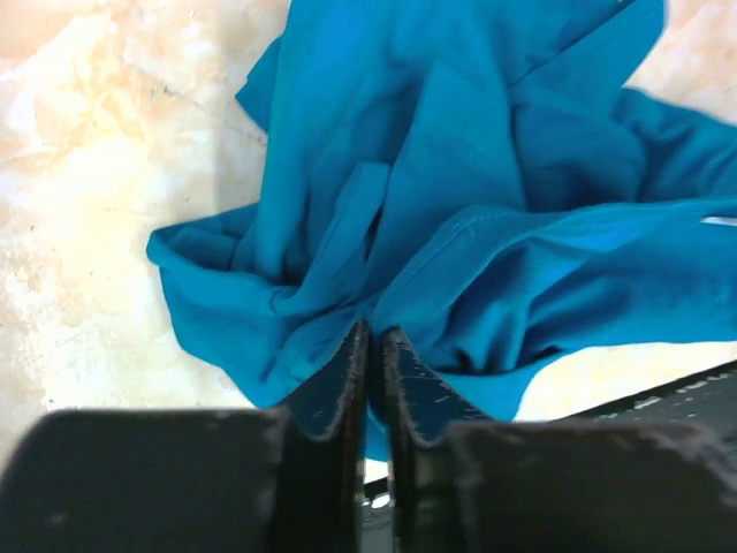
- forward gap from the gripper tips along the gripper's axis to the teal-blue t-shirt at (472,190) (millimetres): 66
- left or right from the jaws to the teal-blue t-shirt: right
